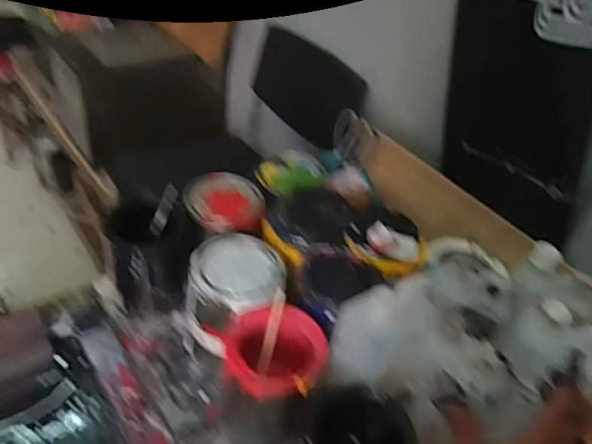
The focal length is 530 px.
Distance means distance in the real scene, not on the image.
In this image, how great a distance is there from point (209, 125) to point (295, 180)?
581 millimetres

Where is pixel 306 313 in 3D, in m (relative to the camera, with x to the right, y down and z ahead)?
(0.012, 0.104, 0.604)

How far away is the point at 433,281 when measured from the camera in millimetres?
595

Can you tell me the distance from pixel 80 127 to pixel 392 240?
2.852 ft

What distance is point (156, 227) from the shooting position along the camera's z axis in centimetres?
70.7

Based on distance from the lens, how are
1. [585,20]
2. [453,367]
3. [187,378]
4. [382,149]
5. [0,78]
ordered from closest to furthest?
[453,367], [585,20], [187,378], [382,149], [0,78]

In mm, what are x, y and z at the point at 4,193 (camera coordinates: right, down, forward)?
(-961, -93, 1750)

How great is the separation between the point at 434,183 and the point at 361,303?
0.953 feet

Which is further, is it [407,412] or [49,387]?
[49,387]

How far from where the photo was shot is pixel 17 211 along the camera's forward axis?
177.2cm

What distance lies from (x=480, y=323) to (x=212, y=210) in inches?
14.21

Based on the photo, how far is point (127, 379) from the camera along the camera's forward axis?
605 mm

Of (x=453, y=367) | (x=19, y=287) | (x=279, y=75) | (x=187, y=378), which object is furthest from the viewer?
(x=19, y=287)

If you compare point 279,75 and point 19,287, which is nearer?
point 279,75

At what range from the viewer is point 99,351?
2.062 ft

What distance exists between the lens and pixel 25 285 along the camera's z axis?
5.690 ft

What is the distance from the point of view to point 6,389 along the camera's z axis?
60.3 centimetres

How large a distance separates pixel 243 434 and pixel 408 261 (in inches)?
11.43

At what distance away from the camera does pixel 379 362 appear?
521 millimetres

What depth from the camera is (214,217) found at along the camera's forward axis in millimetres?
701

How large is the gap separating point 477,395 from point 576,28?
412 millimetres

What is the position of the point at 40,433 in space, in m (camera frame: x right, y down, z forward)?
(-0.282, 0.234, 0.585)

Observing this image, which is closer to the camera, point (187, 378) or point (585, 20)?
point (585, 20)
